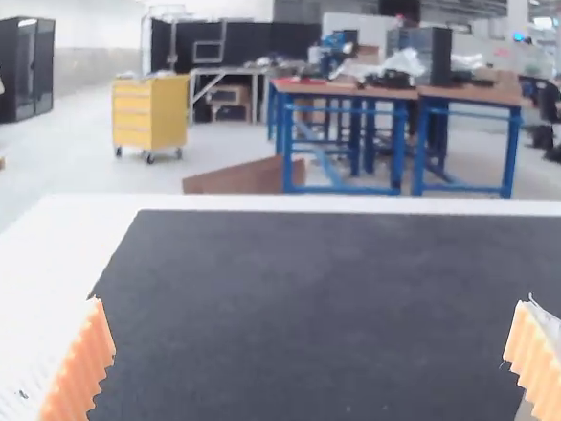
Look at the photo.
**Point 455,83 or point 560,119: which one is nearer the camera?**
point 455,83

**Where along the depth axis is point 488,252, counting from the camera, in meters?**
about 0.81 meters

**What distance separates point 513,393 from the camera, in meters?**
about 0.44 meters

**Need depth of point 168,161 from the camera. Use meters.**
about 4.58 meters

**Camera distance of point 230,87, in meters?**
about 6.53 meters

